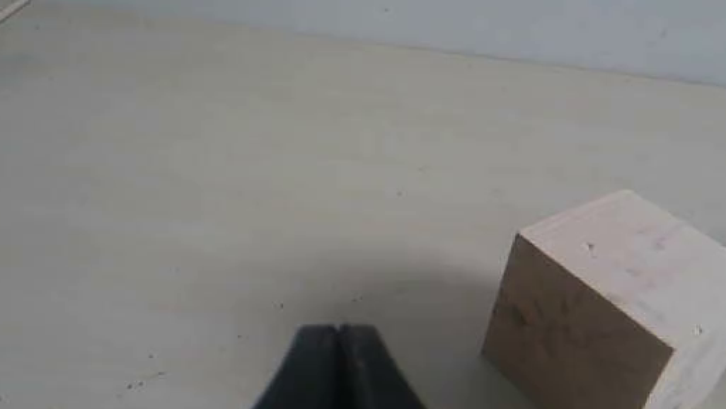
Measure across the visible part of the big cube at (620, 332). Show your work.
Real span: about 11.1 cm
Opposite edges: (507, 261), (712, 389)
Apparent span = sqrt((712 - 507)^2 + (389 - 261)^2) = 242 px
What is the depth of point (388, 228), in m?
0.431
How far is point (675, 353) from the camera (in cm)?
24.9
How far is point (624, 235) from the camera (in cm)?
30.3
